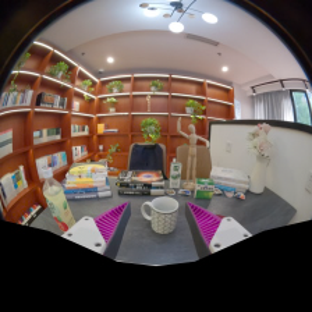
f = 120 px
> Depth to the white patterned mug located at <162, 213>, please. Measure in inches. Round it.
11 inches.
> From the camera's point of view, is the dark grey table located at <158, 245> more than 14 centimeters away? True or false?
True.
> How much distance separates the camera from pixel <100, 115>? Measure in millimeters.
2351 millimeters.
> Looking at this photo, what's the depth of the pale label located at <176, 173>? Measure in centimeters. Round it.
59 centimeters.
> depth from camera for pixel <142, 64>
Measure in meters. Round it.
1.92 meters.
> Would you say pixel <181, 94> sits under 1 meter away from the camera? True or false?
False.
